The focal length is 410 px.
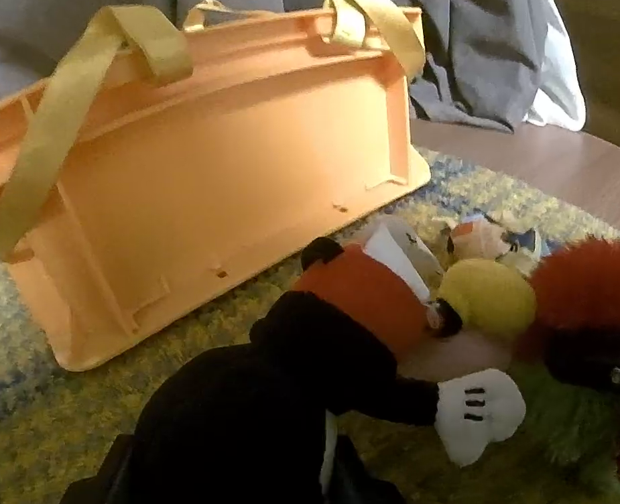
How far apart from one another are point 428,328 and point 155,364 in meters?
0.132

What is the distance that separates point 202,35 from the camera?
6.21 inches

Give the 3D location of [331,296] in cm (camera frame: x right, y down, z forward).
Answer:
(0.6, 1.2, 11.1)

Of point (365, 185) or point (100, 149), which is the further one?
point (365, 185)

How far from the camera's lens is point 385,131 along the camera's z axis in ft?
0.912

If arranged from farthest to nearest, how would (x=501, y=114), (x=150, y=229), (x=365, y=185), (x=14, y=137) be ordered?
(x=501, y=114)
(x=365, y=185)
(x=150, y=229)
(x=14, y=137)

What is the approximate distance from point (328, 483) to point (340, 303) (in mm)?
48

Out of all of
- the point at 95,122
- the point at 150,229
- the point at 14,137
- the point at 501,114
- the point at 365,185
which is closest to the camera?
the point at 14,137

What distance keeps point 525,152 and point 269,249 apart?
0.338 metres

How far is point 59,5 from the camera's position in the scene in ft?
0.873

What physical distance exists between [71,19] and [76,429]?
1.111 ft

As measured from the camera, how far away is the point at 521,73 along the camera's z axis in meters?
0.441

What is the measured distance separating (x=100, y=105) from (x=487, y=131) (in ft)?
1.496

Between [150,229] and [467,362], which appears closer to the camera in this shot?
[467,362]

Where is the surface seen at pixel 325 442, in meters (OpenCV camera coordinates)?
(0.005, 0.047, 0.097)

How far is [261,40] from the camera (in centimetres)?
18.2

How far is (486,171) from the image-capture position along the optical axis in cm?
34.5

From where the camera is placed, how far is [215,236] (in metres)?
0.217

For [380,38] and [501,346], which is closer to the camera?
[501,346]

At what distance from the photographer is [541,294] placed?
132 millimetres

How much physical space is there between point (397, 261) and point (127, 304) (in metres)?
0.140

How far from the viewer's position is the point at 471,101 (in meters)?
0.483

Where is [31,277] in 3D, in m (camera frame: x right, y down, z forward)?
(-0.133, 0.007, 0.167)
